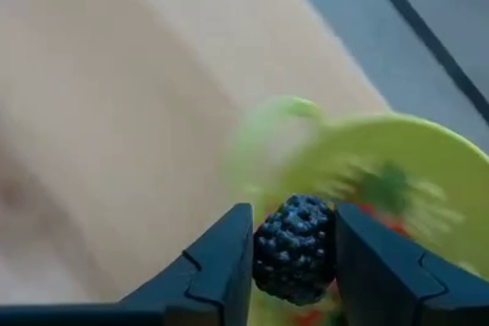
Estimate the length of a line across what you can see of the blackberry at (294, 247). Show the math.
Real size: about 2.8 cm
Edges: (294, 194), (294, 304)
Size in pixels = 304 - 194 = 110 px
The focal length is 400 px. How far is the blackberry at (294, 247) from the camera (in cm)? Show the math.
Depth = focal length * real size / size in pixels = 400 * 2.8 / 110 = 10.2 cm
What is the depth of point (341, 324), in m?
0.199
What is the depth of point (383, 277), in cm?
7.0
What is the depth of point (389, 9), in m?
1.601
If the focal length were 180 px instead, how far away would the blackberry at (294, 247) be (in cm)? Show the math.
Depth = focal length * real size / size in pixels = 180 * 2.8 / 110 = 4.6 cm
